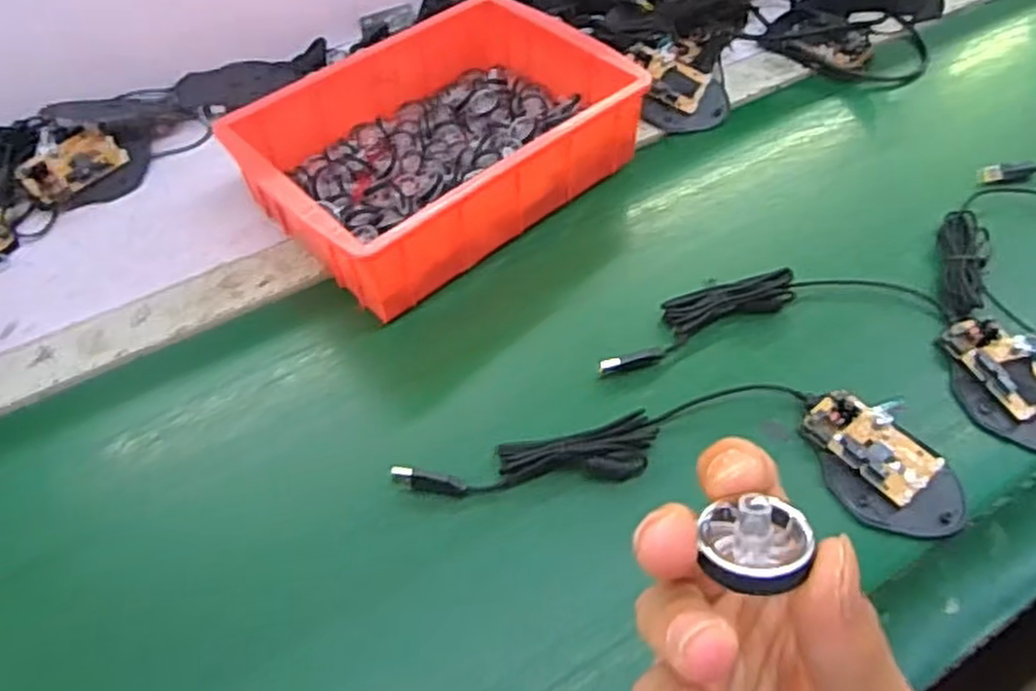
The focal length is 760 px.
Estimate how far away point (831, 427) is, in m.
0.484
